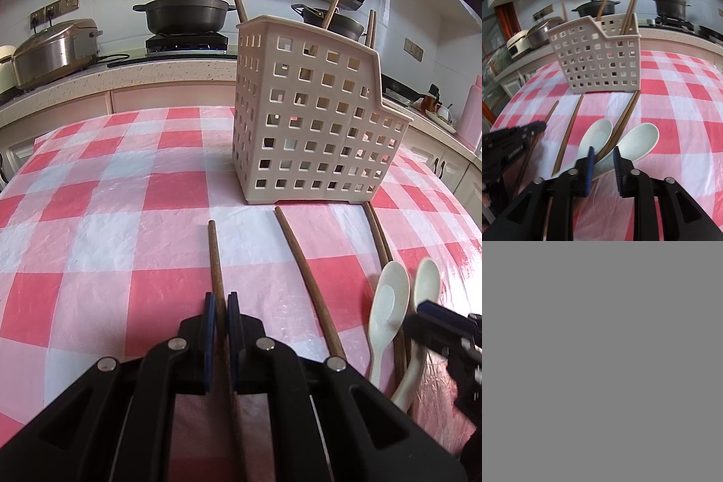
Depth of the basket at (312, 122) from the viewer in centimeters? Round it. Write numbers in words.
Answer: fourteen centimetres
Which is the far one, the surface at (86, 213) or the surface at (179, 162)?
Answer: the surface at (179, 162)
the camera and the tablecloth at (74, 241) more than 7.1 centimetres apart? Reply YES or NO.
Answer: YES
The surface at (55, 367) — depth in centimeters? Round it. Write numbers in words.
Answer: nine centimetres
Please report the distance between the lens and the surface at (263, 209). In centimeters, please. Round it. Write numbers in words.
Answer: nineteen centimetres
Do you think the surface at (333, 78) or the surface at (225, 60) is closer to the camera?
Answer: the surface at (333, 78)
